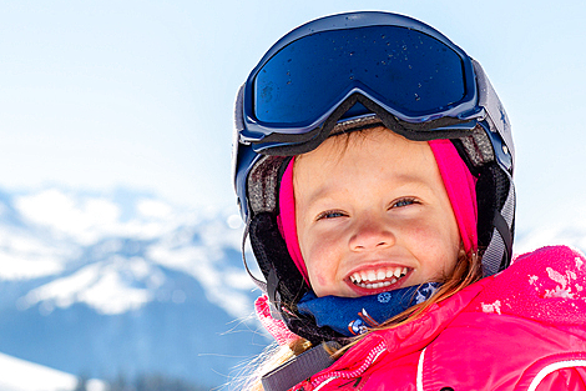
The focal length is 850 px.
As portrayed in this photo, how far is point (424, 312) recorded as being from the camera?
169cm

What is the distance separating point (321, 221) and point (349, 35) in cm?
50

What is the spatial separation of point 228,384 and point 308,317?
468mm

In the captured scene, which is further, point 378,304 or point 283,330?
point 283,330

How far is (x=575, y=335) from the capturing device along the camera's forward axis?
1.62 m

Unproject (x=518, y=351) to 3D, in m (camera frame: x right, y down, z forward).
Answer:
(0.42, 0.29, 1.55)

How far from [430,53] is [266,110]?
42cm

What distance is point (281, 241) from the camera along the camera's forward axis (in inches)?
89.2

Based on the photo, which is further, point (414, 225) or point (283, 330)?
point (283, 330)

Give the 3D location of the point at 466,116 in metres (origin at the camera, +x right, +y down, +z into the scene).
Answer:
(0.40, -0.18, 1.94)

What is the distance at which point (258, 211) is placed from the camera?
7.36 feet

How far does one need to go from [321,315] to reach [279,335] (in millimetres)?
333

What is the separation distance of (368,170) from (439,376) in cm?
53

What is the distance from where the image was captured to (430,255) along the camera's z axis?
1.84 meters

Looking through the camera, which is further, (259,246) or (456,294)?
(259,246)

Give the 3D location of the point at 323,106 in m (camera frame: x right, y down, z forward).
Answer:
(0.07, -0.20, 1.95)

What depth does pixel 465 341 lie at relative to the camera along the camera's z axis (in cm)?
158

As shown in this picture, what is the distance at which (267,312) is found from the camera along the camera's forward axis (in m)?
2.29

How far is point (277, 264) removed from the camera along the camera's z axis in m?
2.27

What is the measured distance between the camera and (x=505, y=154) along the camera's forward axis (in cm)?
203

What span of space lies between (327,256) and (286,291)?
15.8 inches
